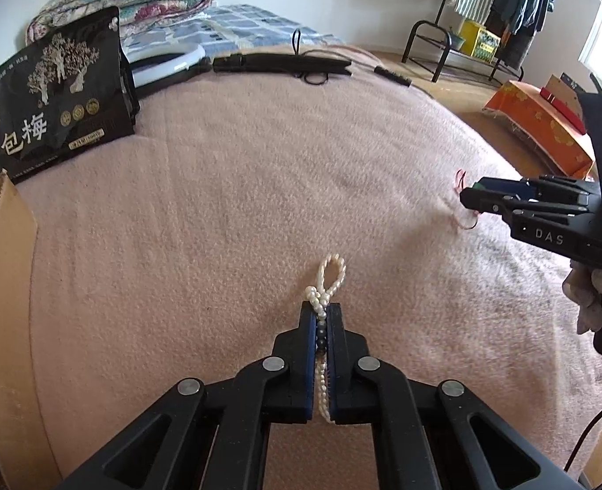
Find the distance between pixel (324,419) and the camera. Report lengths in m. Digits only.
0.123
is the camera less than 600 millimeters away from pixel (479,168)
Yes
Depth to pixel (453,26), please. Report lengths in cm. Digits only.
126.0
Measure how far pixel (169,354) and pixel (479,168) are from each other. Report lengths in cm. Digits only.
35.7
